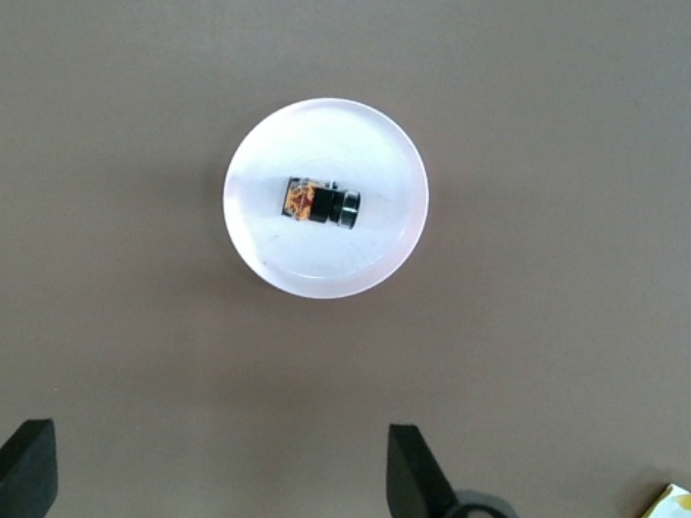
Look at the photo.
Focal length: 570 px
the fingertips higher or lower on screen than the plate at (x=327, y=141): Lower.
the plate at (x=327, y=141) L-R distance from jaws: Right 2.8 inches.
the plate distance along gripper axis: 14.3 inches.
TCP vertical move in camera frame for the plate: Up.
